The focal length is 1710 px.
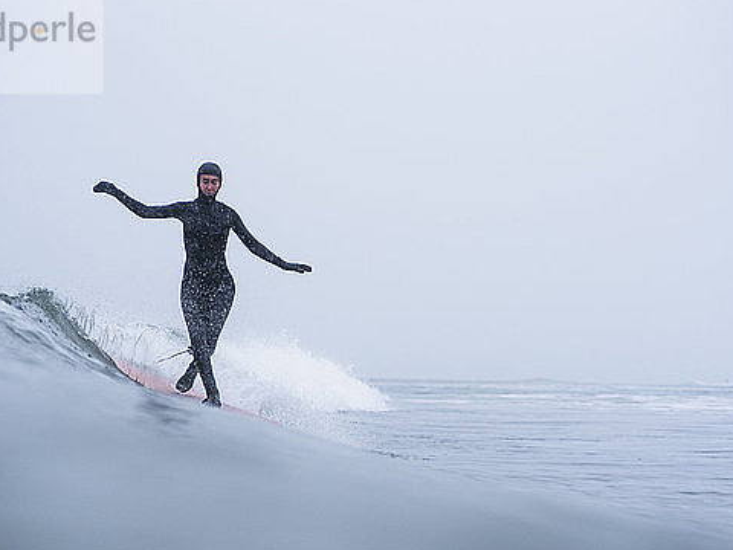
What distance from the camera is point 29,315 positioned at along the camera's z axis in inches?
299

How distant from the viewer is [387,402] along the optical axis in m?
41.7

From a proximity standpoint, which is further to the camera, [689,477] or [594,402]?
[594,402]

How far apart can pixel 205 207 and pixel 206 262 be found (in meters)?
0.44

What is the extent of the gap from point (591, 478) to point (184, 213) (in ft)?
11.9

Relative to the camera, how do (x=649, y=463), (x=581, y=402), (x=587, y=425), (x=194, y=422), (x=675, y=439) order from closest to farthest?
(x=194, y=422)
(x=649, y=463)
(x=675, y=439)
(x=587, y=425)
(x=581, y=402)

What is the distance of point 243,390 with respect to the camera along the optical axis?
87.0 ft

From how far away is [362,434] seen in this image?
65.1 ft

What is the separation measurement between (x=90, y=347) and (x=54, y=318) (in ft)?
2.59

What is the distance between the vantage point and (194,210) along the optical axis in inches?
506

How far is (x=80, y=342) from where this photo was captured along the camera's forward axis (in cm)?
1393

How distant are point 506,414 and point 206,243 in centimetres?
1747

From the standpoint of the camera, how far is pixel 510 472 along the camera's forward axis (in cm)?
1214

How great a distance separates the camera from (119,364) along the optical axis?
17.5m

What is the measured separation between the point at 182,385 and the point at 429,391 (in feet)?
161

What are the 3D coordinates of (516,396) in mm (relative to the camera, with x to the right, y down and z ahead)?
(4444, 3588, 50670)

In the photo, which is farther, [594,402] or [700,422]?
[594,402]

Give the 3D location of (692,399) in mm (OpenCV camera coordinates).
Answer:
(9174, 3504, 48361)

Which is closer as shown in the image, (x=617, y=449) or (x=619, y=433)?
(x=617, y=449)

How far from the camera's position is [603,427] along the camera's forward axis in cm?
2382

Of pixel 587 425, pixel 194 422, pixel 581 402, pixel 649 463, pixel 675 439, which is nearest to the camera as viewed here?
pixel 194 422

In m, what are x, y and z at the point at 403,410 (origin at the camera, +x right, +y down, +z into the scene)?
(0.72, 2.62, 33.16)

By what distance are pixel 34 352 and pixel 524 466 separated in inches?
312
